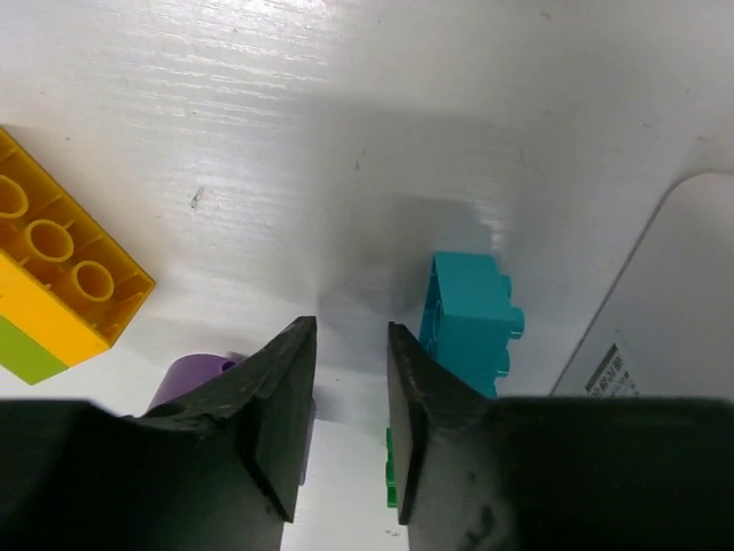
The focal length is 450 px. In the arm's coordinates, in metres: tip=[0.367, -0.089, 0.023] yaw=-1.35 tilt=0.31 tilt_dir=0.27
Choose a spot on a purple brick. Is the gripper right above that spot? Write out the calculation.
Purple brick: pixel (189, 377)
Going straight down, the gripper lands at: (350, 310)
Gap right in the picture: about -0.059 m
Gap up in the picture: about -0.025 m
Picture right, in the arm's axes = (cos(yaw), sin(yaw)) = (cos(-1.35), sin(-1.35)) = (0.219, -0.976)
Picture up, in the arm's axes = (-sin(yaw), cos(yaw)) = (0.976, 0.219)
Move = gap right * picture right + gap up * picture up = -0.059 * (0.219, -0.976) + (-0.025) * (0.976, 0.219) = (-0.037, 0.052) m
Goal = tip + move = (0.367, -0.089) + (-0.037, 0.052) = (0.330, -0.037) m
Distance to move = sqrt((-0.037)^2 + 0.052^2) = 0.064 m
Lined up (within 0.02 m)? 0.064 >= 0.02, so no
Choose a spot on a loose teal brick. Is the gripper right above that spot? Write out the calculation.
Loose teal brick: pixel (470, 321)
Going straight down, the gripper lands at: (350, 310)
Gap right in the picture: about 0.035 m
Gap up in the picture: about 0.022 m (measured parallel to the ground, though from here the point appears below the landing spot)
Picture right, in the arm's axes = (cos(yaw), sin(yaw)) = (cos(-1.35), sin(-1.35)) = (0.219, -0.976)
Picture up, in the arm's axes = (-sin(yaw), cos(yaw)) = (0.976, 0.219)
Move = gap right * picture right + gap up * picture up = 0.035 * (0.219, -0.976) + 0.022 * (0.976, 0.219) = (0.029, -0.029) m
Goal = tip + move = (0.367, -0.089) + (0.029, -0.029) = (0.396, -0.118) m
Distance to move = sqrt(0.029^2 + (-0.029)^2) = 0.041 m
Lined up (within 0.02 m)? 0.041 >= 0.02, so no
